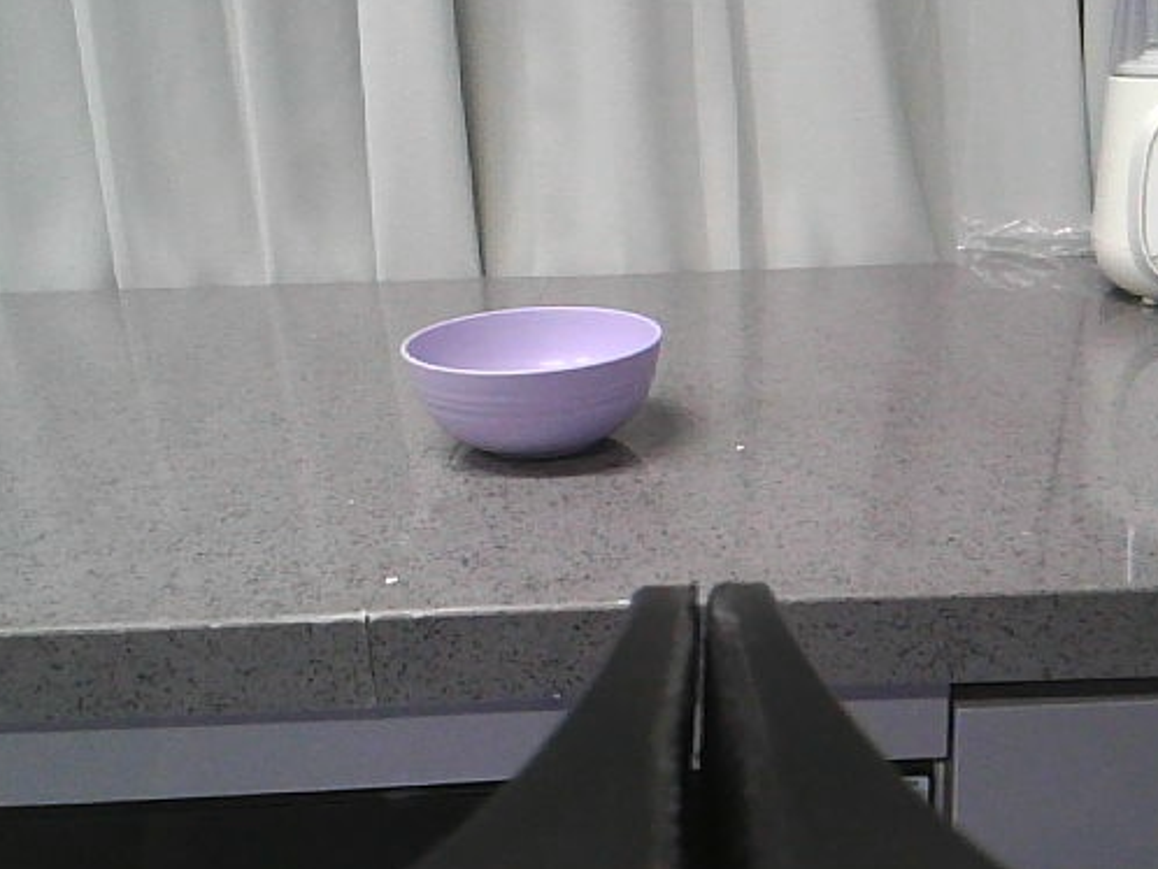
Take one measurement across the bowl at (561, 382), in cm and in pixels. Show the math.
Physical size ≈ 11.2 cm
Endpoints: (415, 382), (649, 382)
Apparent size = 649 − 415 = 234 px
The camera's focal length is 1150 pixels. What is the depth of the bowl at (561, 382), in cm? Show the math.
Distance from the camera = focal length × physical size / apparent size = 1150 × 11.2 / 234 = 55.0 cm
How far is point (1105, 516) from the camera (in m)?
0.495
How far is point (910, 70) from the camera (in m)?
1.014
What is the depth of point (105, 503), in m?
0.547
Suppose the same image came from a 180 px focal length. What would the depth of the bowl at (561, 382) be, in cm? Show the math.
Distance from the camera = focal length × physical size / apparent size = 180 × 11.2 / 234 = 8.6 cm
